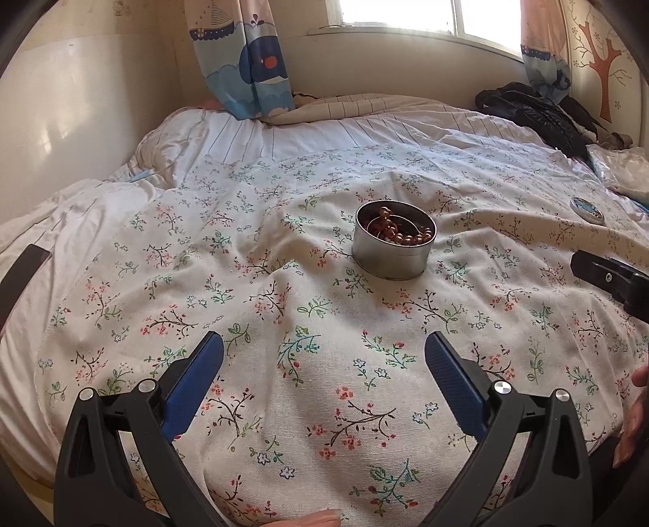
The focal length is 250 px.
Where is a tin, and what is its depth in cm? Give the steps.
Location: (392, 253)
Opposite edges: (354, 233), (431, 247)
Size in the image = √((431 − 354)² + (247 − 233)²) = 78 px
Actual size ≈ 8.7 cm
Distance from the camera = focal length × actual size ÷ size in the image = 250 × 8.7 ÷ 78 = 27.9 cm
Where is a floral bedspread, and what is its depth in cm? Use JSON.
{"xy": [284, 284], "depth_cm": 25.7}
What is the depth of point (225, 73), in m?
0.69
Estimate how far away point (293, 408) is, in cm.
15.4
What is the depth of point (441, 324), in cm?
21.2
